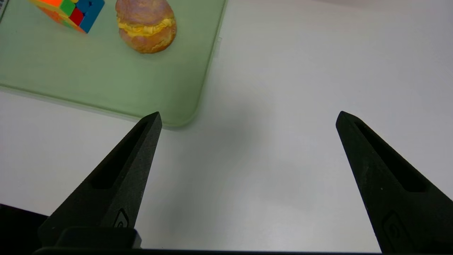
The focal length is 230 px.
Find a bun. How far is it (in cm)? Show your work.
Location: (147, 24)
Opposite edges: (118, 26), (176, 26)
Span in pixels = 176 - 118 = 58 px
Physical span ≈ 7.0 cm
Distance from the camera = focal length * physical span / span in pixels = 230 * 7.0 / 58 = 27.8 cm
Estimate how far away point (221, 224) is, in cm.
27.9
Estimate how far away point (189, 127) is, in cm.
29.9
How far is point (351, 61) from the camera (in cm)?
30.7
